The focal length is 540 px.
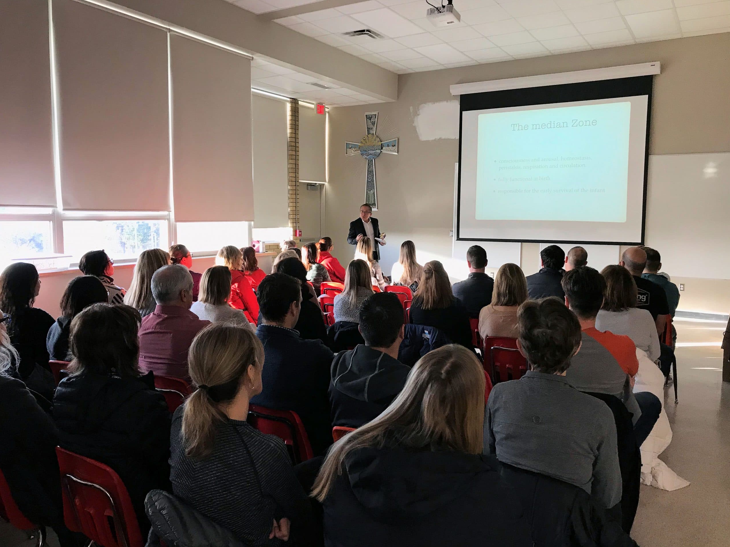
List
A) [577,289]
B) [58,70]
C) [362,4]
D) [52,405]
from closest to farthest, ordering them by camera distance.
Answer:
[52,405] → [577,289] → [58,70] → [362,4]

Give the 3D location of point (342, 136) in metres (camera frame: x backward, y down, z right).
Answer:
(-9.96, -2.52, -0.41)

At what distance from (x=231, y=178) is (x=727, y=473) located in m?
5.84

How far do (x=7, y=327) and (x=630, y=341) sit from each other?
9.96ft

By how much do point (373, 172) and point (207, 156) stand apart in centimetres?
383

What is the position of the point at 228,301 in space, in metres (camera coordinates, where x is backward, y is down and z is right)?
(-3.79, 0.19, -0.95)

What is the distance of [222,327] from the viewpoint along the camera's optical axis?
152cm

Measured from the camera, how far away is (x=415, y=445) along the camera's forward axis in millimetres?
1128

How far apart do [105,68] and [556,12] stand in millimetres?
4968

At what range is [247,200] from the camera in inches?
284

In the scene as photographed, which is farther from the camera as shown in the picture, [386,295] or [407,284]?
[407,284]

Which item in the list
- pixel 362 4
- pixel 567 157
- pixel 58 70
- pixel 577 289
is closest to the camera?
pixel 577 289

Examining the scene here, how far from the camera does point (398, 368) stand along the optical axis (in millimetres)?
1877

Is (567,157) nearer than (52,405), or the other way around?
(52,405)

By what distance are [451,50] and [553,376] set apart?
281 inches

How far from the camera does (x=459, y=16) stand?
544 cm

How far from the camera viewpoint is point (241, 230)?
7566mm

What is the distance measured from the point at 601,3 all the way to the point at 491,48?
1.85 meters

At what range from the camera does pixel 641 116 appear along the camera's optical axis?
7.40m

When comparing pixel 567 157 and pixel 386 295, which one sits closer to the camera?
pixel 386 295

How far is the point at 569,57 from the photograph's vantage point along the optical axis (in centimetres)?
786

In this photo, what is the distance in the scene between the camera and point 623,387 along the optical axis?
7.20 ft

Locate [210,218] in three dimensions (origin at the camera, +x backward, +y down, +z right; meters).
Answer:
(-6.66, -0.68, -1.89)
